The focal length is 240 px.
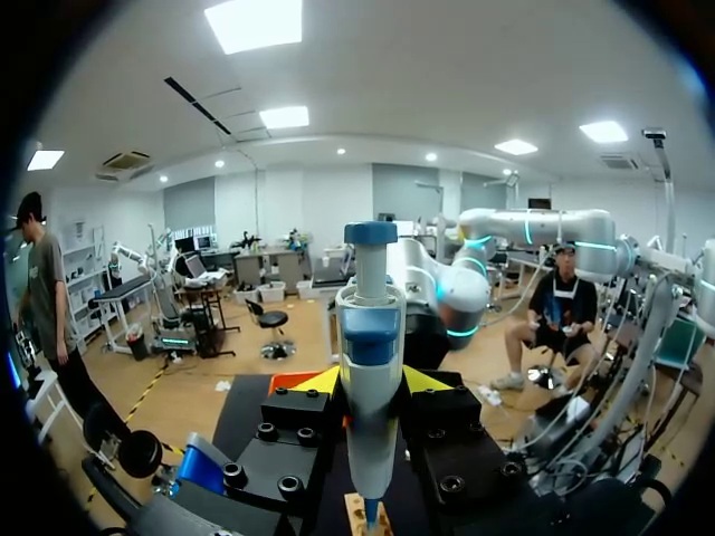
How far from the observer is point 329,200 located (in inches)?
192.86

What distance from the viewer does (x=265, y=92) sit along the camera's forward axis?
64.21 inches

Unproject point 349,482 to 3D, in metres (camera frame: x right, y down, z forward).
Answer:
(-0.042, 0.419, 0.355)

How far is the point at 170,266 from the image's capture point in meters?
2.150

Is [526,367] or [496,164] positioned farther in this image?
[496,164]

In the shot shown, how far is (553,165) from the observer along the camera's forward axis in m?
3.622

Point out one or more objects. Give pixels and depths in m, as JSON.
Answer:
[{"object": "pipette", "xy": [369, 391], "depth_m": 0.086}]

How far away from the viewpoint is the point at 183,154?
99.77 inches

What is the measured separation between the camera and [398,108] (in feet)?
7.750

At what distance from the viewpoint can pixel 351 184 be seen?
4.950 meters

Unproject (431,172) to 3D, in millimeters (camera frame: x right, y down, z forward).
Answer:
(1547, -2667, 5346)

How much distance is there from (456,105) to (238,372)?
11.979ft

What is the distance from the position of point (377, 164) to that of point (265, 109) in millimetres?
3362

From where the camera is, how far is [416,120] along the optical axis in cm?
267.9

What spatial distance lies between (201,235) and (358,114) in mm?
4382

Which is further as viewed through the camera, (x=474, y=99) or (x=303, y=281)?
(x=303, y=281)

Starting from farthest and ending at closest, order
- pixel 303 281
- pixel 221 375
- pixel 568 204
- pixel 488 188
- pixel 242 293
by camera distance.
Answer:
pixel 488 188 → pixel 568 204 → pixel 303 281 → pixel 242 293 → pixel 221 375

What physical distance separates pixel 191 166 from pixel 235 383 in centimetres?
449.3
